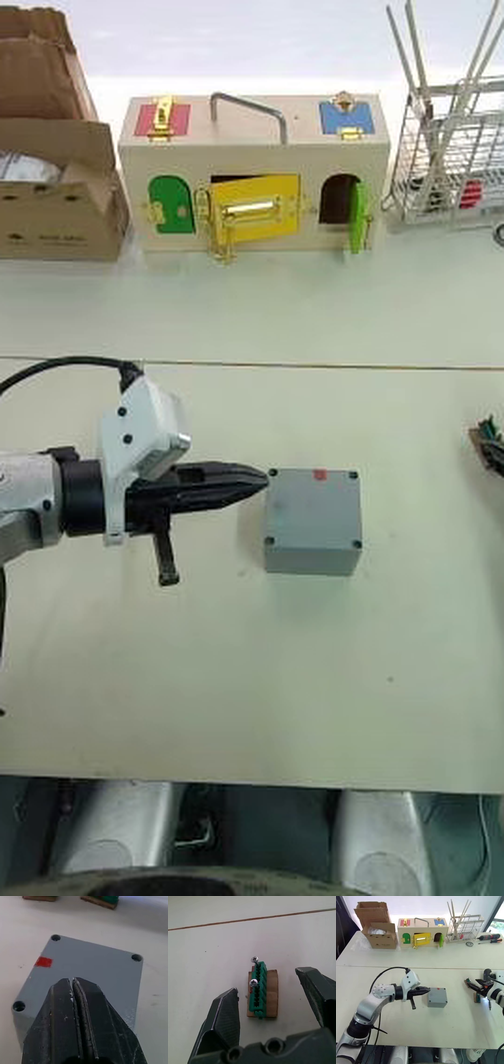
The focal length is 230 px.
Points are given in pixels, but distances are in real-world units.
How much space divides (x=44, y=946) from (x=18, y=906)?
3.13 inches

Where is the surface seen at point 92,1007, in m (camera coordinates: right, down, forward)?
(0.002, 0.008, 0.072)

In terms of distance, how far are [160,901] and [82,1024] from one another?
30.8cm

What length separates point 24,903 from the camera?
294mm

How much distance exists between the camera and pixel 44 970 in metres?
0.158

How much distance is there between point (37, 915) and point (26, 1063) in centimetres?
24.9

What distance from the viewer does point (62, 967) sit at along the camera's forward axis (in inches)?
6.37

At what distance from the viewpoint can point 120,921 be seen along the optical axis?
0.293 m

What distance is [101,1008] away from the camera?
0.238 feet

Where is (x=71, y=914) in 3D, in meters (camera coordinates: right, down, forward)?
(-0.016, -0.082, 0.290)

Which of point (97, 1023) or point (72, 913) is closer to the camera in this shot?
point (97, 1023)

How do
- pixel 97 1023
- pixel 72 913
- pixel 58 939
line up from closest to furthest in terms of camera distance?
pixel 97 1023 → pixel 58 939 → pixel 72 913

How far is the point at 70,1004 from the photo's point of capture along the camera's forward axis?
0.242 ft

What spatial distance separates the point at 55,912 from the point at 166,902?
6.15 inches

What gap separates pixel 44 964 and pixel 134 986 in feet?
0.202

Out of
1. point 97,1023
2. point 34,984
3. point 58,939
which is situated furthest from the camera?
point 58,939

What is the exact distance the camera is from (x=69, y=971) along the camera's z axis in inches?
6.26

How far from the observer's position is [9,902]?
293 mm

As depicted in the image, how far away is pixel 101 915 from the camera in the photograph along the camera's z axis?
29.7cm

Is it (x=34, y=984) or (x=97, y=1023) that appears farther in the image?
(x=34, y=984)

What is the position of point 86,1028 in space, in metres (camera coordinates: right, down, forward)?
(0.001, 0.013, 0.067)

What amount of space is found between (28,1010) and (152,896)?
10.89 inches
